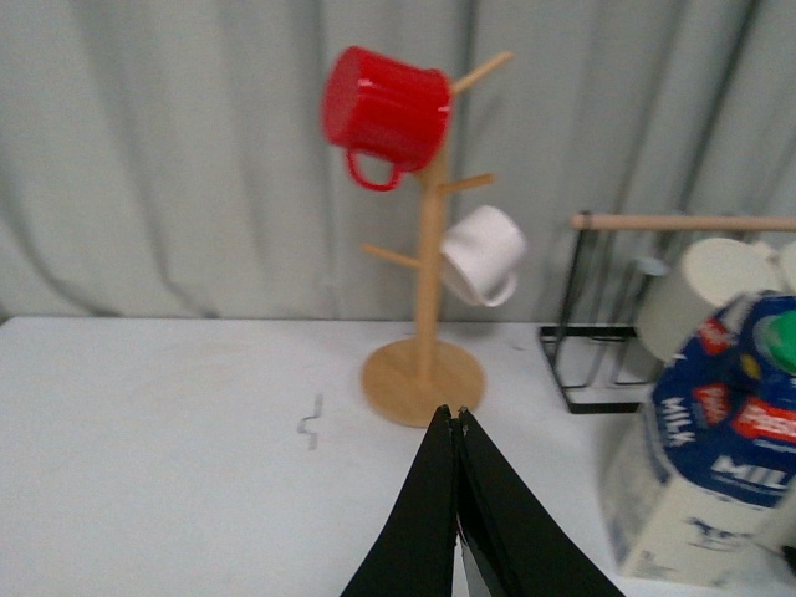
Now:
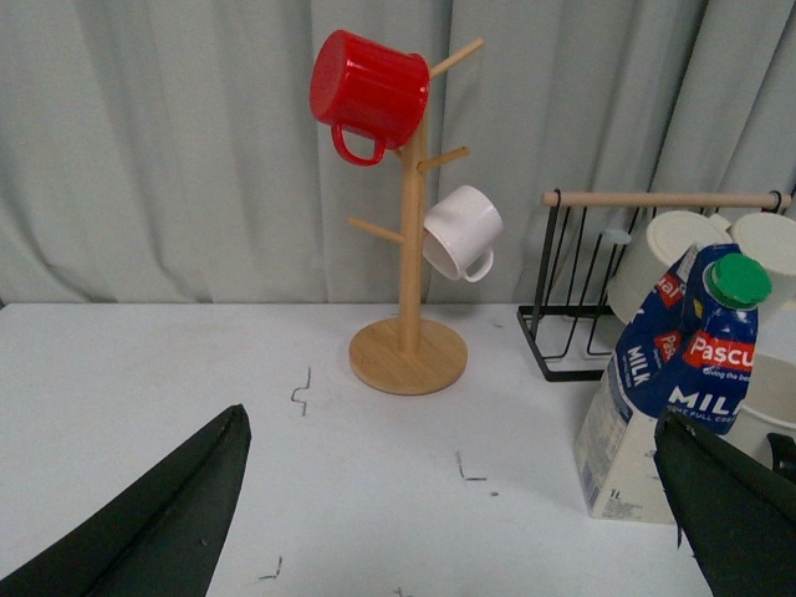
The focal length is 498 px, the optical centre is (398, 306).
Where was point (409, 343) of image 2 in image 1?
[424, 371]
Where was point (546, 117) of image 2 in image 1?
[575, 132]
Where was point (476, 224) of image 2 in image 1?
[498, 248]
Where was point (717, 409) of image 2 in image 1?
[770, 483]
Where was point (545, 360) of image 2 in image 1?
[569, 389]
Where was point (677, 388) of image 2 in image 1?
[725, 457]
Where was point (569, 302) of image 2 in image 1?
[593, 323]
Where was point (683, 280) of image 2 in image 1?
[733, 330]
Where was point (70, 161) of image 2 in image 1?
[70, 175]
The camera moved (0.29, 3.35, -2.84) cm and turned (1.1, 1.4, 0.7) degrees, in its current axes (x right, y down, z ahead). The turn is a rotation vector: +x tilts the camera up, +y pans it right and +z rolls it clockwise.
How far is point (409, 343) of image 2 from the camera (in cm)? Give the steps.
Same point in image 1: (424, 371)
Lens distortion: small
Corrected for the turn = (424, 371) rotated by (-1.1, -1.4, -0.7) degrees = (413, 380)
Shift in y = 380 - 343 = 37 px
Pixels from centre = 380 - 306 = 74 px
Depth = (focal length * move down - pixels from centre * move ahead) / shift = (498 * 3.35 - 74 * (-2.84)) / 37 = (1668.3 - (-210.16)) / 37 = 1878.46 / 37 = 50.8 cm
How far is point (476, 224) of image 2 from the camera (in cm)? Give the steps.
Same point in image 1: (498, 248)
Lens distortion: small
Corrected for the turn = (498, 248) rotated by (-1.1, -1.4, -0.7) degrees = (485, 257)
Shift in y = 257 - 224 = 33 px
Pixels from centre = 257 - 306 = -49 px
Depth = (focal length * move down - pixels from centre * move ahead) / shift = (498 * 3.35 - (-49) * (-2.84)) / 33 = (1668.3 - 139.16) / 33 = 1529.14 / 33 = 46.3 cm
